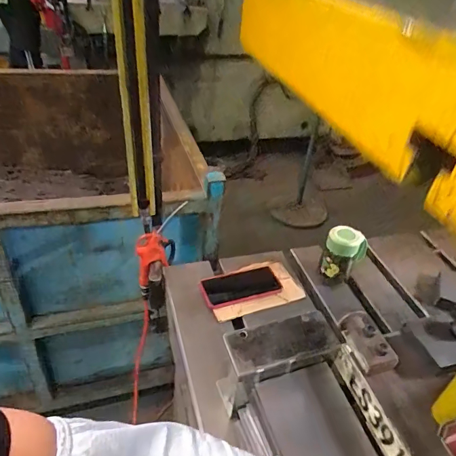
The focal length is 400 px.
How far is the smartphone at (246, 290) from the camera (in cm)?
84.2
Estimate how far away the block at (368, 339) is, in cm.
57.3
